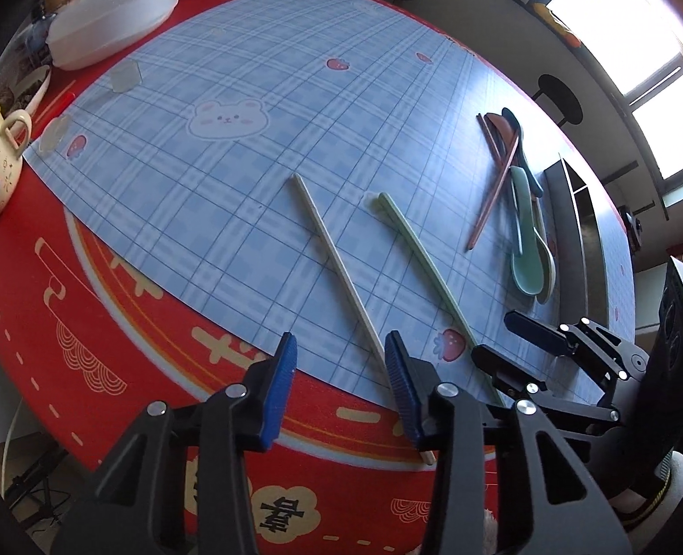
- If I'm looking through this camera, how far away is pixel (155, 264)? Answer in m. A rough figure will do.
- Roughly 0.14 meters.
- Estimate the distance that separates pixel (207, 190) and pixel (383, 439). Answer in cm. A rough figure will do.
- Roughly 20 centimeters.
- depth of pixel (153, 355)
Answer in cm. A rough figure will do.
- Roughly 13 centimeters.
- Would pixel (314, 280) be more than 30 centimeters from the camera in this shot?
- No.
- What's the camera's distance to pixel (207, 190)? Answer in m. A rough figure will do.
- Roughly 0.16 meters.
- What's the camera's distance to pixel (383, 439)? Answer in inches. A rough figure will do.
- Roughly 6 inches.
